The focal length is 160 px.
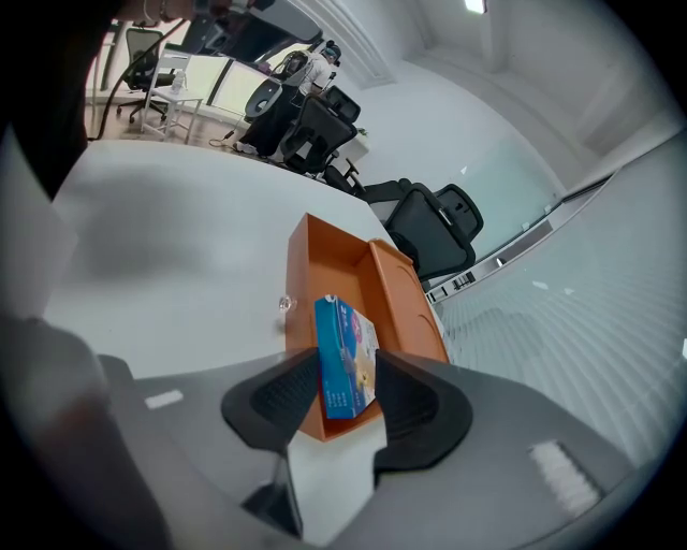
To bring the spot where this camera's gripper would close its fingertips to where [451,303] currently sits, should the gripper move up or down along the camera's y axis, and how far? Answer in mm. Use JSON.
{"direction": "down", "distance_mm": 122}

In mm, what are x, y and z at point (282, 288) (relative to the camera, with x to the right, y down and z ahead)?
(-81, 22, 197)

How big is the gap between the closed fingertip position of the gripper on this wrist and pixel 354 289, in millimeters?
182

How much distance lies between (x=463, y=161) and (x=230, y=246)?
218.2 cm

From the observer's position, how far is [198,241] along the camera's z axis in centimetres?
14.8

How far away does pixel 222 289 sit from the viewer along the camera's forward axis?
146 millimetres

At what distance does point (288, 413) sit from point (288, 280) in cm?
15.4

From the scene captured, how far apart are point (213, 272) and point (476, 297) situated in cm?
90.6

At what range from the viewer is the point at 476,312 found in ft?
1.699

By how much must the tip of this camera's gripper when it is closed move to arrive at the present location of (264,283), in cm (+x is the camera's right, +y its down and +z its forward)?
(-9.2, -3.9, 7.7)

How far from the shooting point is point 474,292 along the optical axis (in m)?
0.680

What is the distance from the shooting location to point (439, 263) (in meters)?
0.781

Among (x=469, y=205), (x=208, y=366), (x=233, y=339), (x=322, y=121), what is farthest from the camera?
(x=322, y=121)

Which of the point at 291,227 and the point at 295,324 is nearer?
the point at 295,324

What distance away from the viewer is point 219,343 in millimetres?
119

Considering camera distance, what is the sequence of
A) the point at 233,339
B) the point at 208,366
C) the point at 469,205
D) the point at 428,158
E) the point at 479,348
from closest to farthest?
1. the point at 208,366
2. the point at 233,339
3. the point at 479,348
4. the point at 469,205
5. the point at 428,158

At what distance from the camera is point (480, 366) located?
270 mm

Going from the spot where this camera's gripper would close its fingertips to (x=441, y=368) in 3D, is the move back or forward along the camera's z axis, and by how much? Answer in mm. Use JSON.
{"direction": "back", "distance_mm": 43}

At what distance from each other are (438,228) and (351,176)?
1.054 meters

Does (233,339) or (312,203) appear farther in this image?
(312,203)

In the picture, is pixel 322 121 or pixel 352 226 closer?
pixel 352 226

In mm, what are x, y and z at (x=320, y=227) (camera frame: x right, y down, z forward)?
(-39, -68, 241)

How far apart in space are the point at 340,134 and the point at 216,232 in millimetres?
1470

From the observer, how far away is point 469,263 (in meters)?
0.663

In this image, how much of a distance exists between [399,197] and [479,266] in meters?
1.140

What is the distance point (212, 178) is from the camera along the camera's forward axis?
198 millimetres

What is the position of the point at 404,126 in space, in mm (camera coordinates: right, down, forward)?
(769, -1919, 1640)
